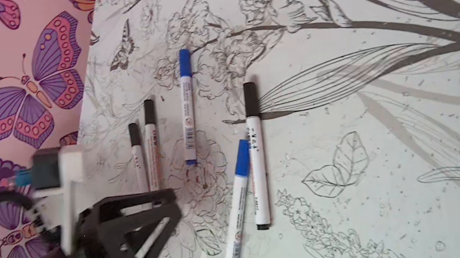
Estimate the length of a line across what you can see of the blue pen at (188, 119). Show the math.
Actual size ~ 13.7 cm
Edge pixels: (184, 49), (191, 165)
Apparent size = sqrt((191 - 184)**2 + (165 - 49)**2) = 116 px
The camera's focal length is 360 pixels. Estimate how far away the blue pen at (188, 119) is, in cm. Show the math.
Depth = focal length * actual size / apparent size = 360 * 13.7 / 116 = 42.5 cm
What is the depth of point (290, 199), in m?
0.337
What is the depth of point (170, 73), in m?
0.494
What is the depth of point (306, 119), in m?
0.331
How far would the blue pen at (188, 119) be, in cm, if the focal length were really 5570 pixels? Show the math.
Depth = focal length * actual size / apparent size = 5570 * 13.7 / 116 = 657.8 cm
